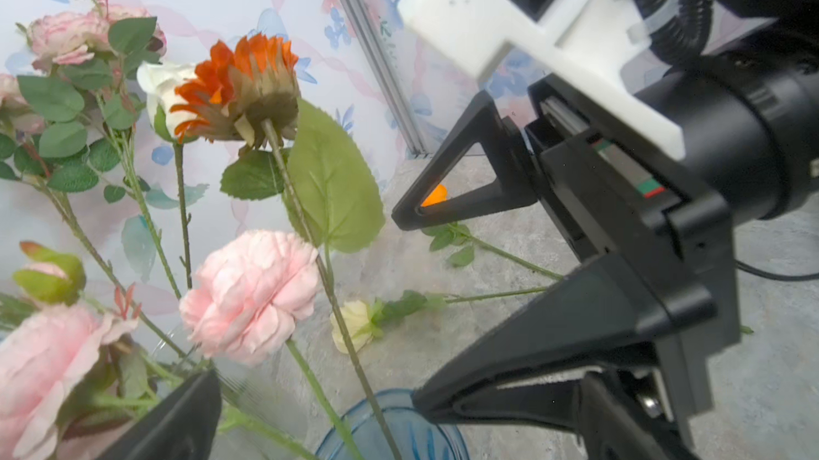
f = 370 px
Along the gripper frame's vertical axis, how far is the orange-headed flower at pixel <240, 91> from where the gripper points?
3.1 centimetres up

How far forward must the end effector still travel before its fingertips draw level with the pink bloom at pixel <258, 279>?
9.1 centimetres

Sideways, where's the pink bloom at pixel <258, 279> compared to the fingertips?
6.9 centimetres left

how much left or right till im lined up with the orange-headed flower at pixel <240, 91>
9.1 centimetres left

